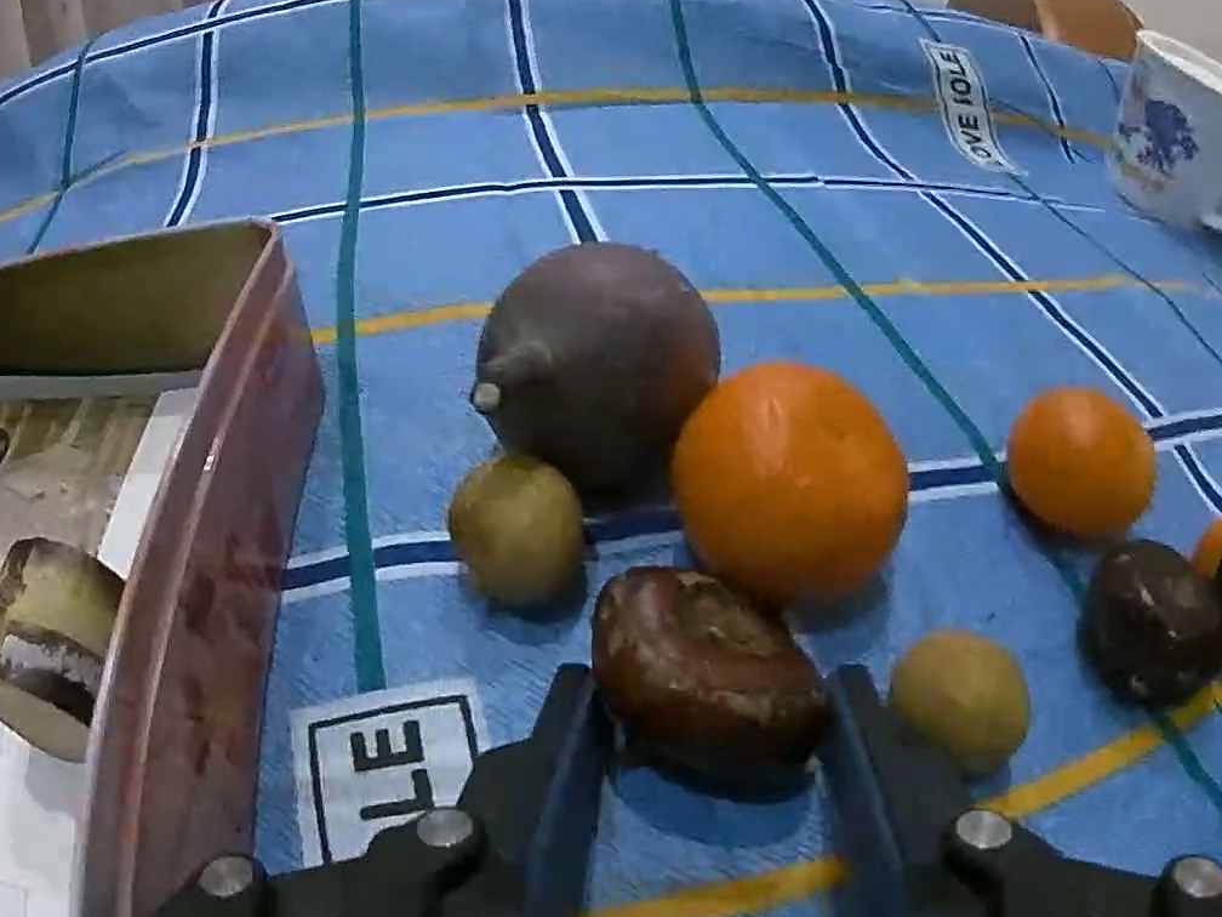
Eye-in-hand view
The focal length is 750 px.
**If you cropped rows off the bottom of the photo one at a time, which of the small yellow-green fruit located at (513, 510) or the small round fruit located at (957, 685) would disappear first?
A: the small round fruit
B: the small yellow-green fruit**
A: the small round fruit

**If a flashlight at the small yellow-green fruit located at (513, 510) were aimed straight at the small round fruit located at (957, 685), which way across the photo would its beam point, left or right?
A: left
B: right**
B: right

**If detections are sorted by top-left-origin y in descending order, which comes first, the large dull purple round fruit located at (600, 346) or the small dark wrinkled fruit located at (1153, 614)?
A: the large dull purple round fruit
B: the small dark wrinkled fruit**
B: the small dark wrinkled fruit

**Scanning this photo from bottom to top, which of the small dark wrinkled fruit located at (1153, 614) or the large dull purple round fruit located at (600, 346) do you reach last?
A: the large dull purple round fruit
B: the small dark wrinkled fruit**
A: the large dull purple round fruit

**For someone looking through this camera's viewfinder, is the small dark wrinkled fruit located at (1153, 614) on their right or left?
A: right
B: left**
A: right

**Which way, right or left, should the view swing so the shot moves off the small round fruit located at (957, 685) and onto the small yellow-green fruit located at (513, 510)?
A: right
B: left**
B: left

